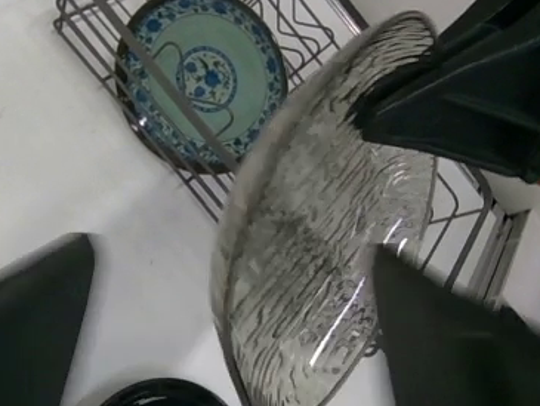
Suppose the gripper extends 520 millimeters forward. Do the fingertips end up beyond the point level with the blue plate near (212, 46)?
yes

To line up with the blue plate near (212, 46), should the gripper sidestep left or right?
left

